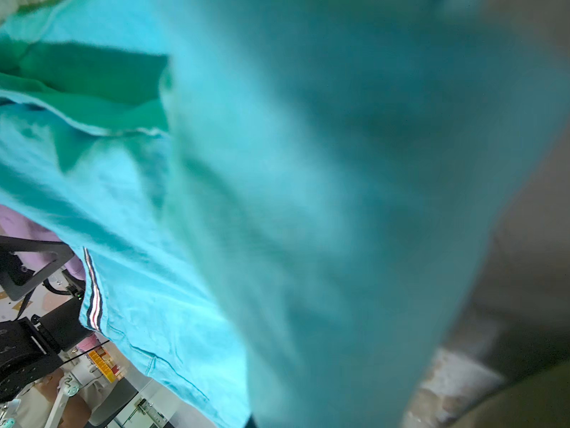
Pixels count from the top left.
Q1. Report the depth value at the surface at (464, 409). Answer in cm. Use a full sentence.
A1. From where the picture was taken, the surface at (464, 409) is about 8.6 cm away.

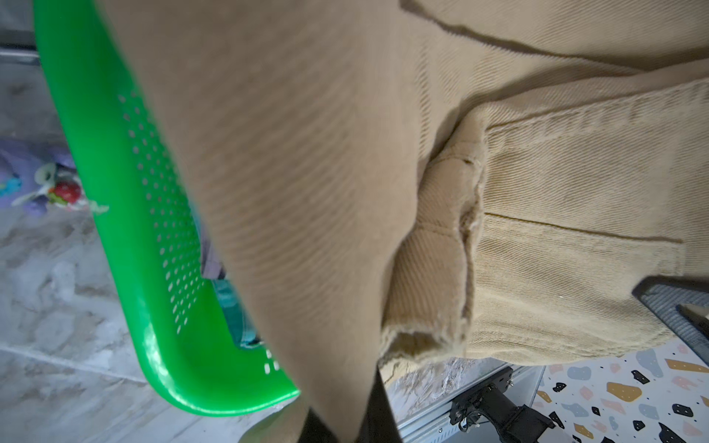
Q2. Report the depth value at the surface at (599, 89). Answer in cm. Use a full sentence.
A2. From where the picture was taken, the surface at (599, 89) is about 12.2 cm away.

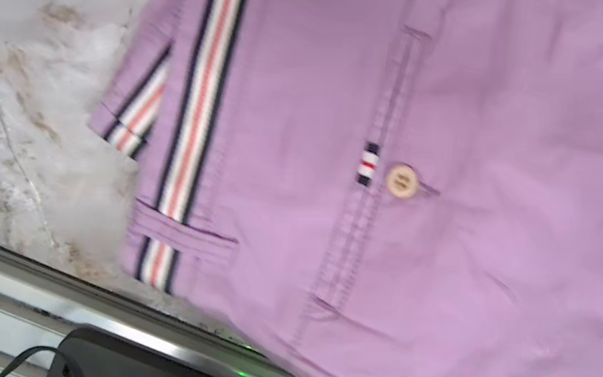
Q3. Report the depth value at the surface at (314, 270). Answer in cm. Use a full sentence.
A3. From where the picture was taken, the surface at (314, 270) is about 24.8 cm away.

